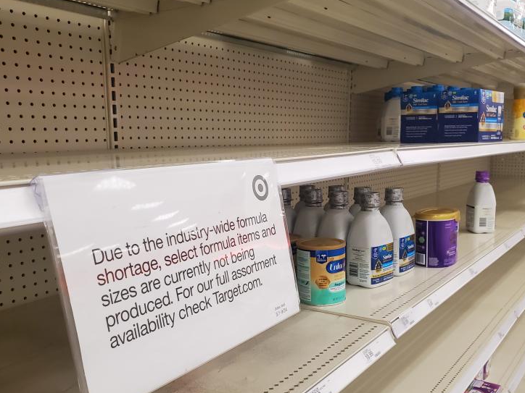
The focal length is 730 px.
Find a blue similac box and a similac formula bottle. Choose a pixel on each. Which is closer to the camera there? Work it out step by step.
Blue similac box: at (470, 116), depth ~ 225.0 cm
Similac formula bottle: at (370, 246), depth ~ 175.5 cm
Depths: 175.5 < 225.0
Closer to the camera: similac formula bottle
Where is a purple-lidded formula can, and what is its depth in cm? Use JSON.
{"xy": [436, 237], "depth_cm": 200.9}
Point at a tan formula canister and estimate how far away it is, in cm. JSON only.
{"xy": [321, 271], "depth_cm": 164.0}
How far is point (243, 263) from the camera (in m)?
1.27
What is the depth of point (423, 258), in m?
2.02
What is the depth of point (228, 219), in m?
1.24
